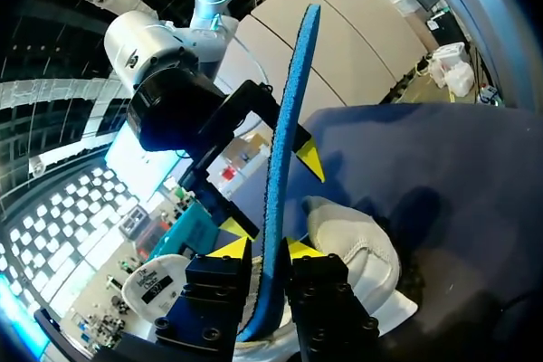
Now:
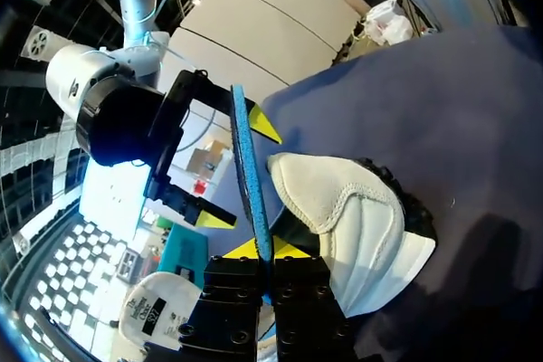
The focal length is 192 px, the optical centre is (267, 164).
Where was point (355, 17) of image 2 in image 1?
[421, 51]
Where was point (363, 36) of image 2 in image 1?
[425, 73]
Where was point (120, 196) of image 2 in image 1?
[150, 157]
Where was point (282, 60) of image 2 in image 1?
[342, 75]
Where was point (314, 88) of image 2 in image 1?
[366, 118]
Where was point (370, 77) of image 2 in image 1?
[421, 129]
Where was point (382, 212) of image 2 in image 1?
[382, 268]
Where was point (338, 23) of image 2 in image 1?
[404, 53]
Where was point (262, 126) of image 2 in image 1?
[311, 160]
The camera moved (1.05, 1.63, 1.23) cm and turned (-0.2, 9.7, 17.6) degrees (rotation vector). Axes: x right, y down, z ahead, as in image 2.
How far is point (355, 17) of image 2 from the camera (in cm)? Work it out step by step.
Same point in image 1: (421, 51)
Lens distortion: too large to triangulate
Depth by eye ≈ 190.5 cm
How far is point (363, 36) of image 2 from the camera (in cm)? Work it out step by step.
Same point in image 1: (425, 73)
Lens distortion: too large to triangulate
Depth by eye ≈ 183.2 cm
